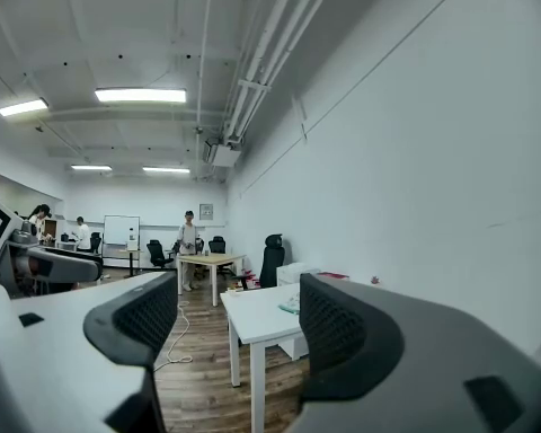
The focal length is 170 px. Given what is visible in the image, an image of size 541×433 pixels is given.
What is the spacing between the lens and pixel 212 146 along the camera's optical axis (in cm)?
314.3

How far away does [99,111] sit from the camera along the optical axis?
74.04 inches

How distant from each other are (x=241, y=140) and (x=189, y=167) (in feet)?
7.60

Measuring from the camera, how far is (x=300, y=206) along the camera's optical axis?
6.236 ft

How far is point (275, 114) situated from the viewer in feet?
7.59

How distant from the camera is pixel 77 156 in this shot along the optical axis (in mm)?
2722

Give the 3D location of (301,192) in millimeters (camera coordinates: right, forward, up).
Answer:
(341, 1864, 259)

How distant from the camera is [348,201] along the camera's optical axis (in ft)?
4.25

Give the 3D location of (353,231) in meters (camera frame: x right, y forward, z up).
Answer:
(0.618, 1.265, -0.122)

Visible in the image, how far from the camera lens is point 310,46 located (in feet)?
4.51

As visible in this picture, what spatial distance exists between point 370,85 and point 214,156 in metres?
3.25

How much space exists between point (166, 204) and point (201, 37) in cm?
487.0

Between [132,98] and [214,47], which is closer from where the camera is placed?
[132,98]

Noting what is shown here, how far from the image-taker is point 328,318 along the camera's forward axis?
0.07 metres

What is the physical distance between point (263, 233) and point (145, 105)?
3275 millimetres

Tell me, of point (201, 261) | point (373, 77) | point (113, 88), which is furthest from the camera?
point (201, 261)

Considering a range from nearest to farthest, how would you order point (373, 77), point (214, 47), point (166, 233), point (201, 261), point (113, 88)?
point (373, 77)
point (113, 88)
point (214, 47)
point (201, 261)
point (166, 233)

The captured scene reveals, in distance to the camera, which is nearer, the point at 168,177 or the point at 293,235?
the point at 293,235

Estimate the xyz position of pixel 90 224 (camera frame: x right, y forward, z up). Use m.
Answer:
(-5.610, 3.628, -0.510)

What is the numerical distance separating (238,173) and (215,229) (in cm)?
235.7

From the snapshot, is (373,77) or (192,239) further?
(192,239)

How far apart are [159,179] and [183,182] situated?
33.01 inches

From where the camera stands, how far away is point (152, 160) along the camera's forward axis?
3.94 meters
